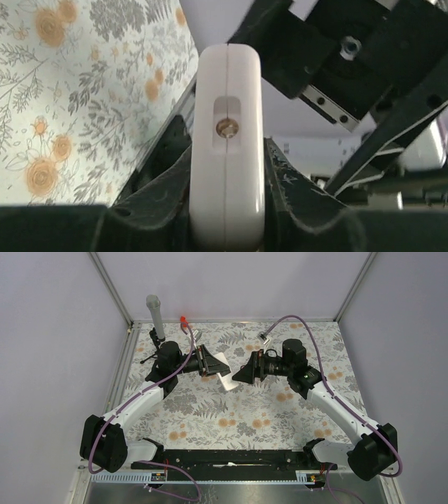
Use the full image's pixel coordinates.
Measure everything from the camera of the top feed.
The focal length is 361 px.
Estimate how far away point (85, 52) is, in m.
0.475
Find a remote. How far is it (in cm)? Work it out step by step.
Pixel: (226, 147)
Edge pixels: (226, 44), (226, 251)
Size in the image = 251 - 44 = 207 px
True size: about 5.1 cm
Depth = focal length * true size / size in the image = 361 * 5.1 / 207 = 8.9 cm
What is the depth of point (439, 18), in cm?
20.3
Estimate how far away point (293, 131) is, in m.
0.927
